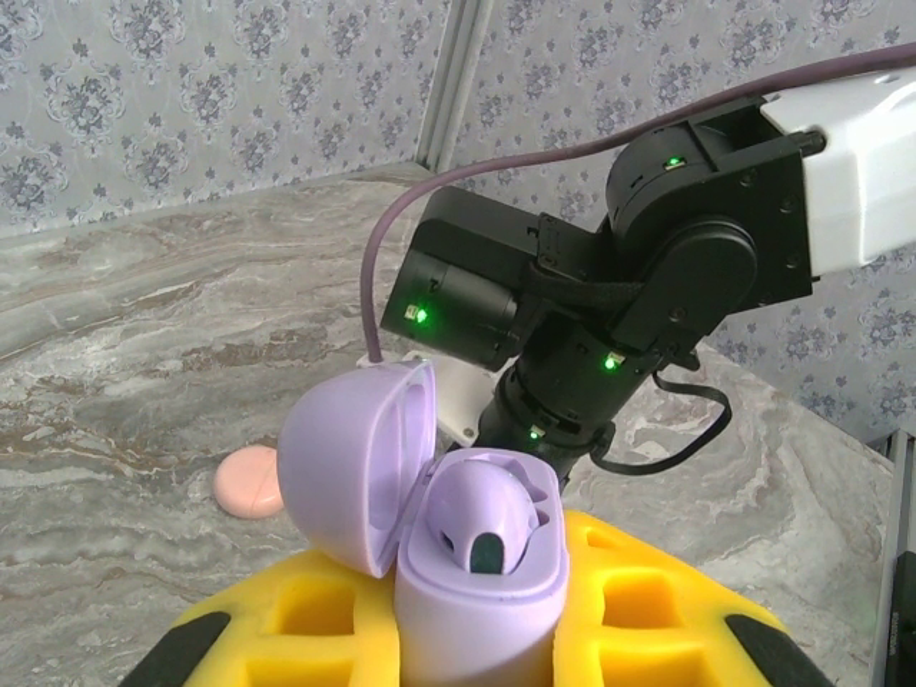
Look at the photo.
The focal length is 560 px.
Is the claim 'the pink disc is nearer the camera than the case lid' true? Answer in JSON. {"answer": "no"}
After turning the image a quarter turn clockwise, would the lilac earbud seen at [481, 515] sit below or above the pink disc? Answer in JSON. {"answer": "below"}
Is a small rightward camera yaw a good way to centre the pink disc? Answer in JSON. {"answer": "no"}
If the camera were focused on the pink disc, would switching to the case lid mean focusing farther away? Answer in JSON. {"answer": "no"}
